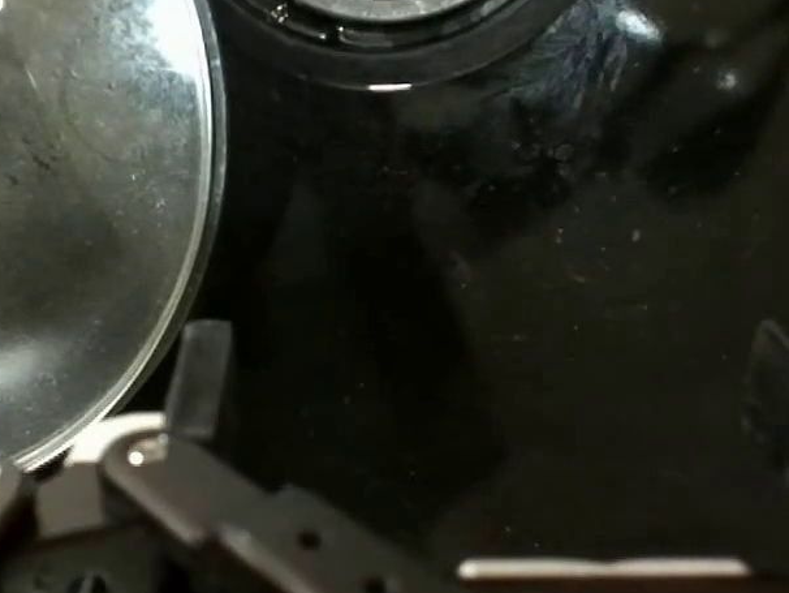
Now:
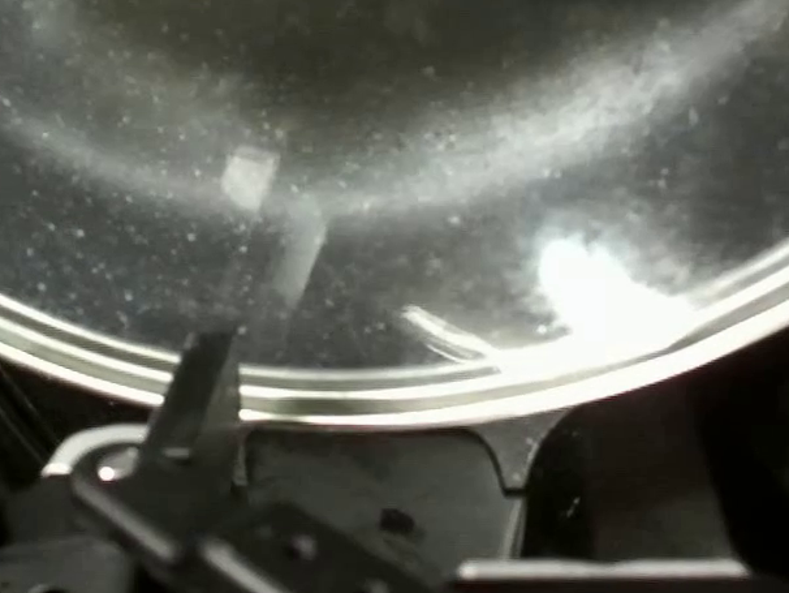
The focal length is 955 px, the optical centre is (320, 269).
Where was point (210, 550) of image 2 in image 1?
on the gripper
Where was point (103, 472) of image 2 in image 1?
on the gripper
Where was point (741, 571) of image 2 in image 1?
on the gripper
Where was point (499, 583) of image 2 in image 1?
on the gripper
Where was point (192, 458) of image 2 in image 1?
on the gripper
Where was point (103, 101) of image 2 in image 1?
out of view
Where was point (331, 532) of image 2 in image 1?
on the gripper
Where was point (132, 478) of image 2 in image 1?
on the gripper
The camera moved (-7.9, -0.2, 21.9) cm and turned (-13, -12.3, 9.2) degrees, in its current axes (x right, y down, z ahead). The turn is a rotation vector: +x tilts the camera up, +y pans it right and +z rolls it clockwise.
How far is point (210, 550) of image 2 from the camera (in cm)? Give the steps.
Match in image 1: it moves with the camera, so can't triangulate
Estimated depth ≈ 9.4 cm
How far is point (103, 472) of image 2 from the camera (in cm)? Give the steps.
Match in image 1: it moves with the camera, so can't triangulate
Estimated depth ≈ 11.3 cm
